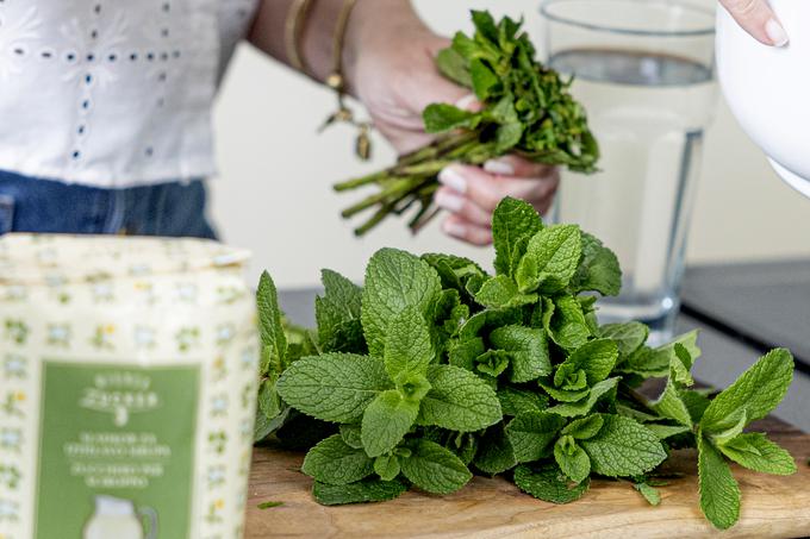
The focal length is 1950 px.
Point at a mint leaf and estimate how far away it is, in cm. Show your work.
Pixel: (334, 386)
Opposite edges: (276, 389), (390, 381)
Size in the image = sqrt((390 - 276)^2 + (389 - 381)^2) = 114 px
Actual size ≈ 5.5 cm
Depth = focal length * actual size / size in the image = 1950 * 5.5 / 114 = 94.1 cm
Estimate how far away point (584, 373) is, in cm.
95.3
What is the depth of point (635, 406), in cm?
102.4
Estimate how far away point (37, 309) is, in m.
0.760
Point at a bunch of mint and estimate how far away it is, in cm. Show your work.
Pixel: (499, 380)
Opposite edges: (266, 356), (776, 403)
Size in the image = sqrt((776 - 266)^2 + (403 - 356)^2) = 512 px
Actual size ≈ 25.3 cm
Depth = focal length * actual size / size in the image = 1950 * 25.3 / 512 = 96.4 cm
